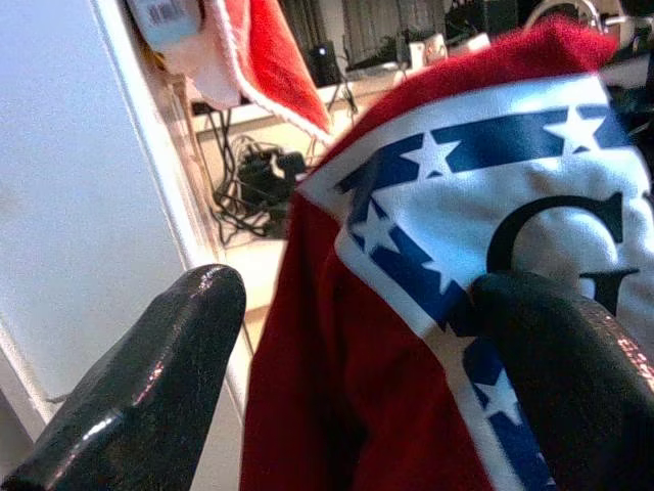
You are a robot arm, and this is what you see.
1. Is the gap between the camera and the garment at pixel column 409, row 306 smaller than 20 cm?
Yes.
2. What is the distance between the garment at pixel column 409, row 306 and point column 404, row 117, measured point to point? Round it.
5 cm.
3. camera to point column 565, row 100 distance pls
Round it.
9 cm.
